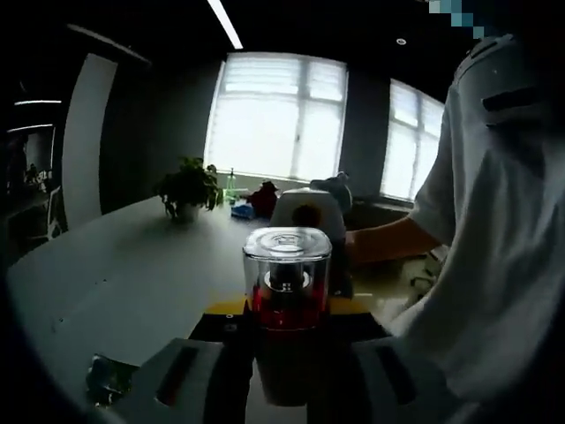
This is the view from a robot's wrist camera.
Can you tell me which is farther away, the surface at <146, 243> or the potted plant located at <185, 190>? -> The potted plant located at <185, 190>.
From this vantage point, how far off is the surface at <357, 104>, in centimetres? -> About 207.5 centimetres.
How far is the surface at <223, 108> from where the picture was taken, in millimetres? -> About 2178 millimetres.
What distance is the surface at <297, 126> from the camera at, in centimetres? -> About 224.0 centimetres.
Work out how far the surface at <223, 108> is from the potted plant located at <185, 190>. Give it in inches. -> About 75.0 inches.
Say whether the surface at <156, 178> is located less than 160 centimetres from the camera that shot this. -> Nope.
